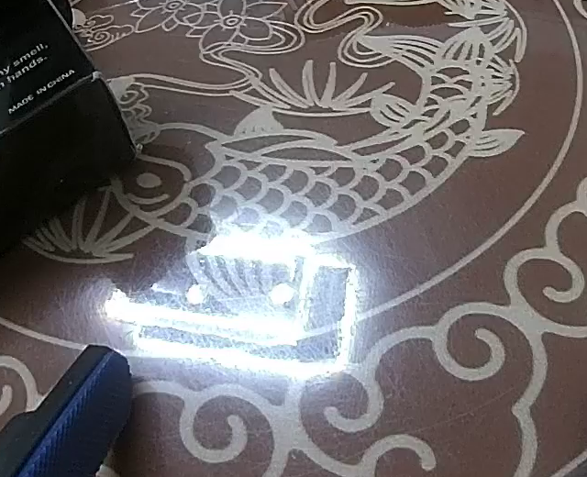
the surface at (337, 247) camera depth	0.140 metres.
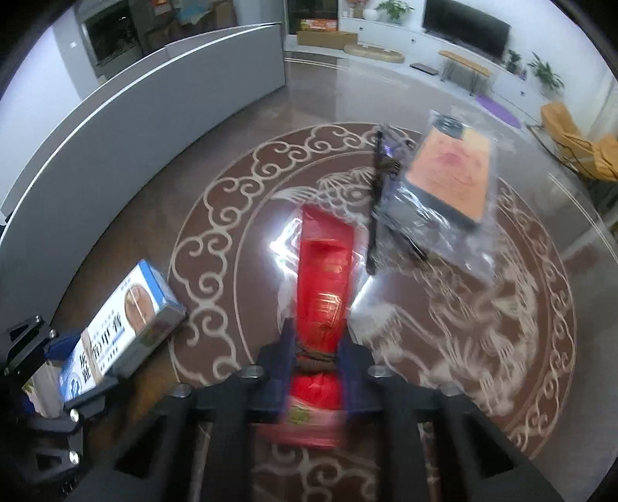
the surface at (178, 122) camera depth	0.169 metres.
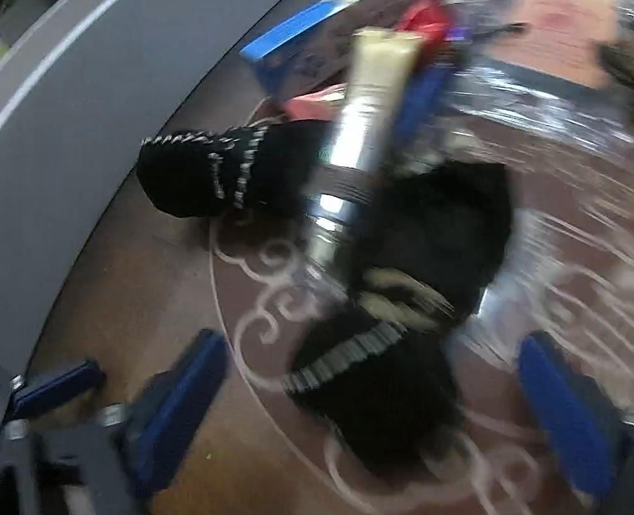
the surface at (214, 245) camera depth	0.187 metres.
